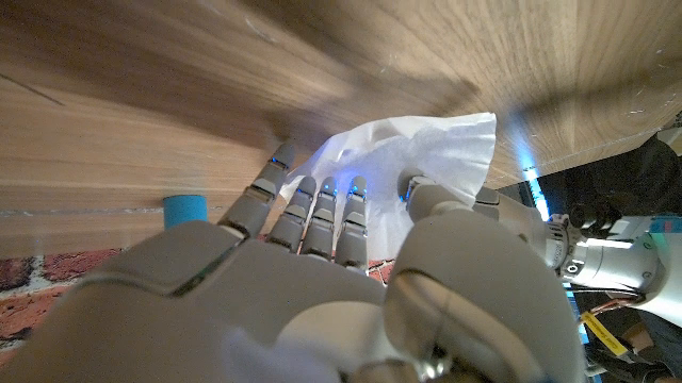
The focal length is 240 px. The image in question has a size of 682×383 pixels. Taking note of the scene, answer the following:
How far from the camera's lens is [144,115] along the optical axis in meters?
0.13

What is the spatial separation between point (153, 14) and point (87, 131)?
9.7 cm

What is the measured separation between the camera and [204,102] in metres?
0.13

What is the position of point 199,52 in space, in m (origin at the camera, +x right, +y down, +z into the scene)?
(-0.063, -0.059, 0.102)

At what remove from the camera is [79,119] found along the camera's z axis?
0.13 meters

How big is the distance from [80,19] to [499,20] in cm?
17.4

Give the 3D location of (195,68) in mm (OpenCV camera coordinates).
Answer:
(-69, -56, 110)

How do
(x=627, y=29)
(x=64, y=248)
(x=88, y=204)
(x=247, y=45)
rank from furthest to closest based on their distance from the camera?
(x=64, y=248) > (x=88, y=204) > (x=627, y=29) > (x=247, y=45)

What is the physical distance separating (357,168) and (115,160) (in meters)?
0.17

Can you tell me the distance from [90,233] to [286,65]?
1.293 feet

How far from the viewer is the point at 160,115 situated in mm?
135

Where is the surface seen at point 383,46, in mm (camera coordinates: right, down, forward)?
(19, -71, 119)

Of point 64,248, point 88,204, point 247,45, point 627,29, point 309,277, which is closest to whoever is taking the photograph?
point 309,277

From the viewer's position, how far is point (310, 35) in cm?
10.5

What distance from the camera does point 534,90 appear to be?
7.54 inches

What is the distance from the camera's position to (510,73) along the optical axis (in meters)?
0.16

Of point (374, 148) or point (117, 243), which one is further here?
point (117, 243)

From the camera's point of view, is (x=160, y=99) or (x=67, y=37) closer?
(x=67, y=37)

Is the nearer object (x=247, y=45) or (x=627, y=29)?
(x=247, y=45)

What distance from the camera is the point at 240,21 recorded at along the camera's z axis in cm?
9.3

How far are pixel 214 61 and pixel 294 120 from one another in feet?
0.21

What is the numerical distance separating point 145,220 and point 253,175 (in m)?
0.20

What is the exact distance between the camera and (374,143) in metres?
0.14
